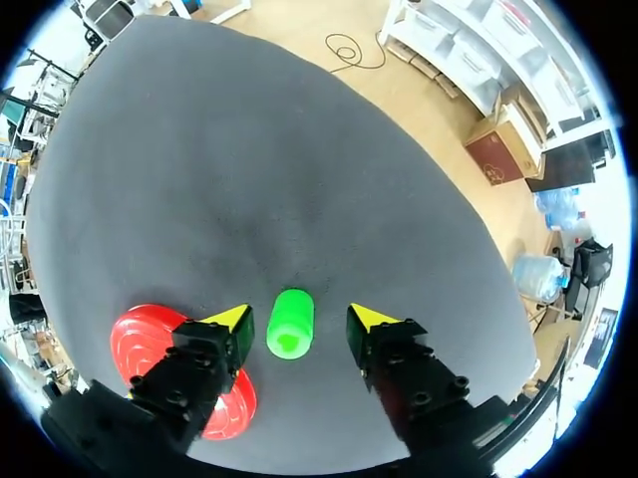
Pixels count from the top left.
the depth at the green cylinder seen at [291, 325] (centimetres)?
10.1 cm.

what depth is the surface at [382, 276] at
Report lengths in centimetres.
15.0 cm.

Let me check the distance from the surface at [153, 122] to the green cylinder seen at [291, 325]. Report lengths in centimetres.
22.4 cm.

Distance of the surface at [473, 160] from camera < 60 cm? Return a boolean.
False

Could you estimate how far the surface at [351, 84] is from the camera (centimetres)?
87.1 cm.

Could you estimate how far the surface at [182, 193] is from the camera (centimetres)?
15.1 cm.

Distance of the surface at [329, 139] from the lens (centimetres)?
14.9 cm.

